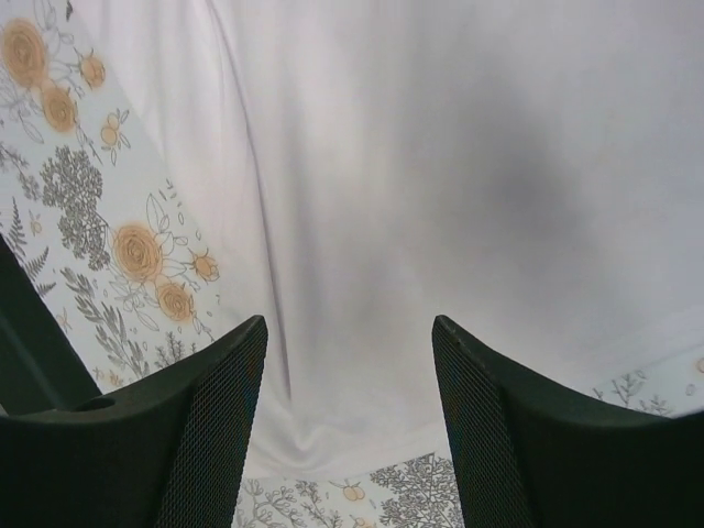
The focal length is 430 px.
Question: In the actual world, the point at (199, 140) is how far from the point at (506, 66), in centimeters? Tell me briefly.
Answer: Roughly 17.2 centimetres.

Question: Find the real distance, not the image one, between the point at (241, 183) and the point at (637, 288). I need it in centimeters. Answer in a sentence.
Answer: They're about 21.5 centimetres apart.

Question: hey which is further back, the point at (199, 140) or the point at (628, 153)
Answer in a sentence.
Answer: The point at (199, 140) is farther.

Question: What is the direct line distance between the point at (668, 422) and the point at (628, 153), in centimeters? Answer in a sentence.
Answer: It comes to 18.8 centimetres.

